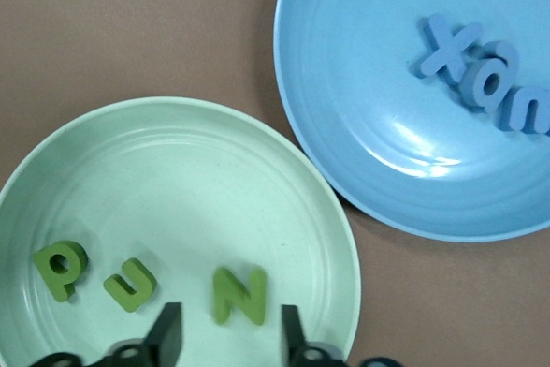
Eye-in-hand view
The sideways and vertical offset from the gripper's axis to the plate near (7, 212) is 12 centimeters to the left and 5 centimeters up.
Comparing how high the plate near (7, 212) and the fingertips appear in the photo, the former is higher.
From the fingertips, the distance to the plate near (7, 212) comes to 13 centimeters.
